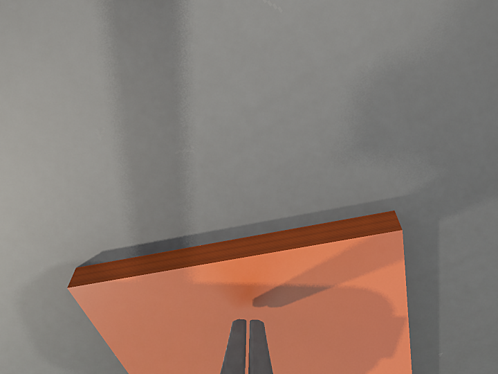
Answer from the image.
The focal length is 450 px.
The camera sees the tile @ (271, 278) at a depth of 4.9 in.
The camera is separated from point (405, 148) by 4.2 in.
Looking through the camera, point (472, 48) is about 3.7 in away.
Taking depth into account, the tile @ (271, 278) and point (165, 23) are 2.8 in apart.
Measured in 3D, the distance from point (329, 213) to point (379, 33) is 1.9 in.
